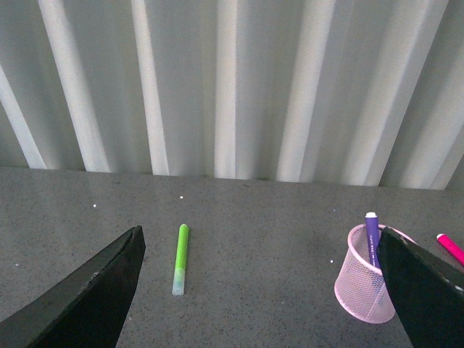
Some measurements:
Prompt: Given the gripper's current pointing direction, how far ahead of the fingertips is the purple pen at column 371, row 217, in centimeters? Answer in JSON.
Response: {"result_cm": 22.3}

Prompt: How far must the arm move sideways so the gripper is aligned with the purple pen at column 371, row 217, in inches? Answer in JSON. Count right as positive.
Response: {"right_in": 6.9}

